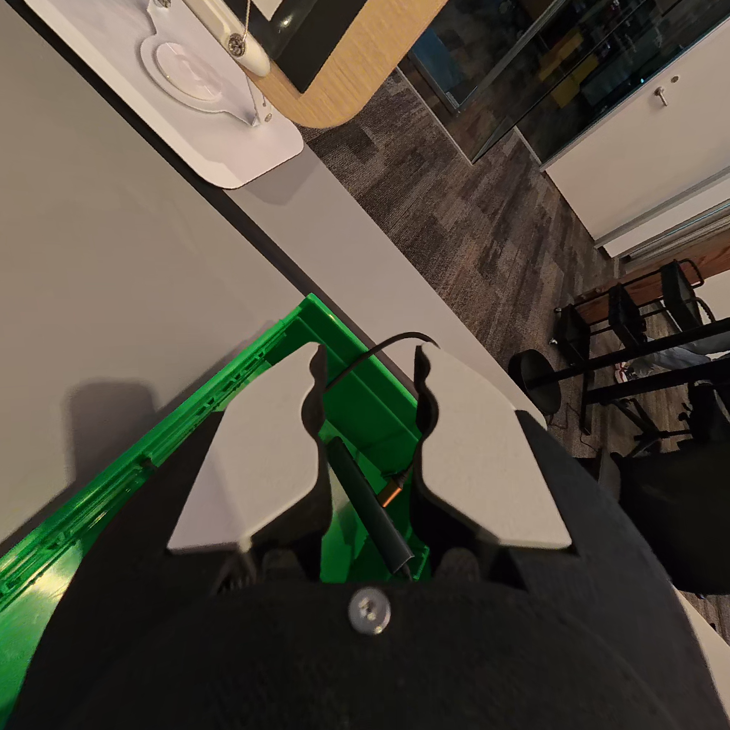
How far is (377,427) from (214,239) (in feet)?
0.77

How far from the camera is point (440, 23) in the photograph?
2873mm

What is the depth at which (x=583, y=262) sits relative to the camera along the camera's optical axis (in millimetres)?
3103

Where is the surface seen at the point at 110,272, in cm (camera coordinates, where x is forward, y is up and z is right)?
(27.8, 7.1, -19.8)

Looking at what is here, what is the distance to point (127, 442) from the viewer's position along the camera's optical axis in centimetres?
25.1

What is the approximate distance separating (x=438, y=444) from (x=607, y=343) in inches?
132.16

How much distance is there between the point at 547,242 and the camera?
2.78m

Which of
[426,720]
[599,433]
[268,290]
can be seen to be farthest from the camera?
[599,433]

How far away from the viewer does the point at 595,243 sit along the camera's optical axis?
3.46 meters

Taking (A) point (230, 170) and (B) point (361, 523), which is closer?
(B) point (361, 523)

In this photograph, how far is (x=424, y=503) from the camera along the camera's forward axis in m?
0.07

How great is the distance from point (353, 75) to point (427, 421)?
0.26 meters

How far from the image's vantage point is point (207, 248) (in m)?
0.33

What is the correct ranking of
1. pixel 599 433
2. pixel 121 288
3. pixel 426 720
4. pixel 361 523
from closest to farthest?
pixel 426 720
pixel 121 288
pixel 361 523
pixel 599 433

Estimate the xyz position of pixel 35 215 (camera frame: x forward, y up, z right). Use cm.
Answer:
(26.2, 10.8, -23.9)

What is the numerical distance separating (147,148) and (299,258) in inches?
6.38

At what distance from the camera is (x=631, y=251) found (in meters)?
3.86

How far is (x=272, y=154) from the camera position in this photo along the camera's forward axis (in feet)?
1.33

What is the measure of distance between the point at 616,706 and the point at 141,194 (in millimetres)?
398

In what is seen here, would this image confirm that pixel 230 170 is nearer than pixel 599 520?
No

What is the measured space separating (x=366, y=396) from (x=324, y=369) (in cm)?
16.8

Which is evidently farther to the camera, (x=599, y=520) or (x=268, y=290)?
(x=268, y=290)

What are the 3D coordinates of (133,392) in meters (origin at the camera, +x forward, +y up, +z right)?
(0.263, -0.021, -0.170)
